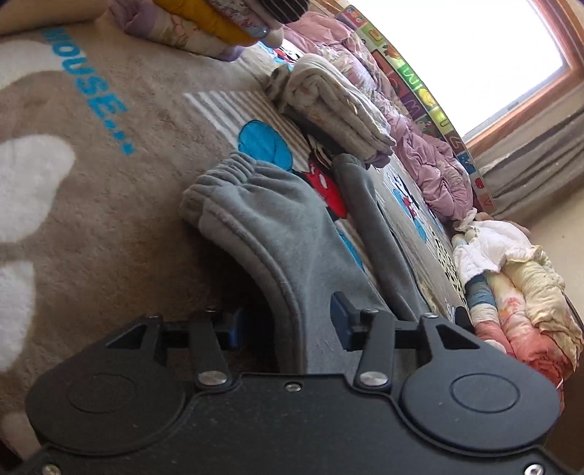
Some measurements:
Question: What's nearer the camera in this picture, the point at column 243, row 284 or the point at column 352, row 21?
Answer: point at column 243, row 284

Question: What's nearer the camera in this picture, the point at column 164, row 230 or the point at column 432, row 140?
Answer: point at column 164, row 230

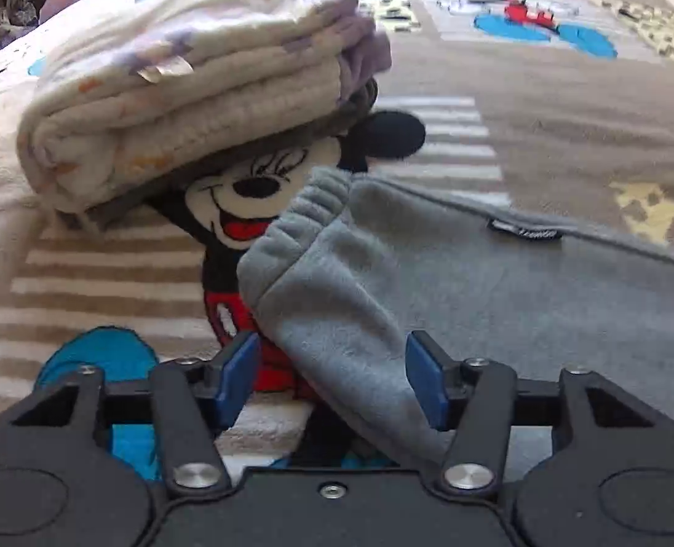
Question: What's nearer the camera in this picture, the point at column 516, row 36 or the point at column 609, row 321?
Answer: point at column 609, row 321

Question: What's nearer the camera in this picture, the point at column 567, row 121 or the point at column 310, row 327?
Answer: point at column 310, row 327

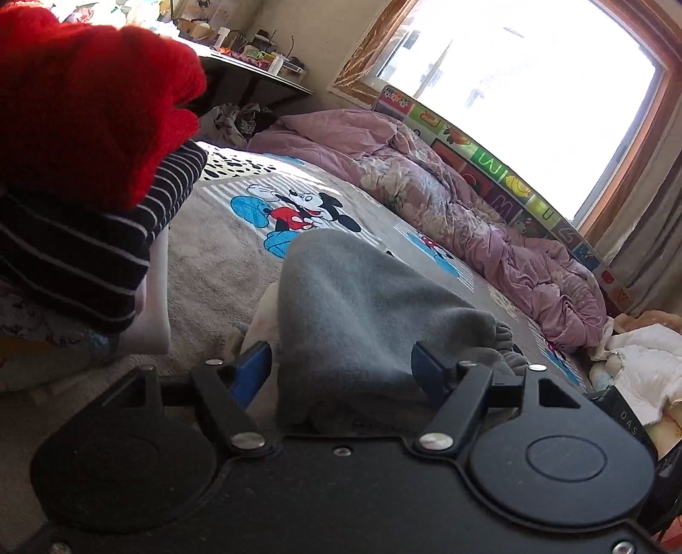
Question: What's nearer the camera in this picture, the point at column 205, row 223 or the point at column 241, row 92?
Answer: point at column 205, row 223

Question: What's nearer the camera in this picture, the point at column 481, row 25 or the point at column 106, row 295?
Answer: point at column 106, row 295

